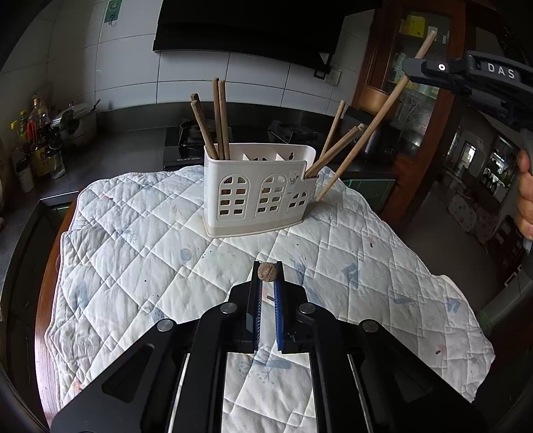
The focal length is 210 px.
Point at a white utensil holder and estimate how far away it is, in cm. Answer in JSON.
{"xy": [260, 191], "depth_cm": 31.4}
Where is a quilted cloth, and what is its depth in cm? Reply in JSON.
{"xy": [141, 260], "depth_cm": 27.1}
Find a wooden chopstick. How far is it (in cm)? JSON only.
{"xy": [199, 113], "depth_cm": 19.1}
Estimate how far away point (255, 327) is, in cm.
7.4
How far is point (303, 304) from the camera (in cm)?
8.1
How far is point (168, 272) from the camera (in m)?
0.27
